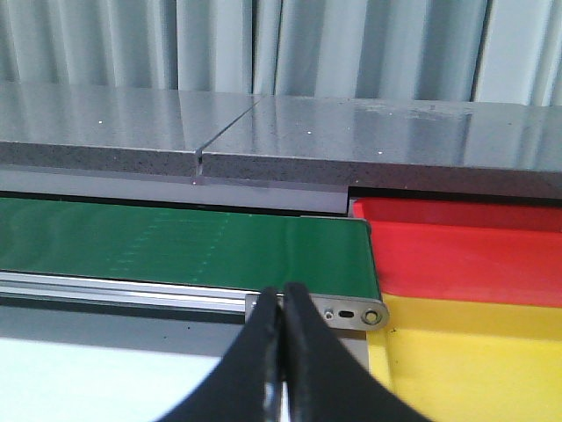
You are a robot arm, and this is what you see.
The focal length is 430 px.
To line up on the yellow tray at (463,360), the camera view shows the gripper should go down.
For alignment with the yellow tray, the direction of travel is right.
